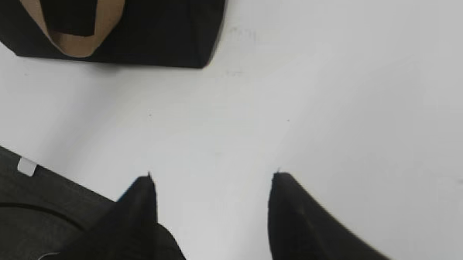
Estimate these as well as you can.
the bag @ (130, 8) L/R of the jaws - left
vertical end effector jog to the bag @ (130, 8) in wrist frame - 0.024 m up
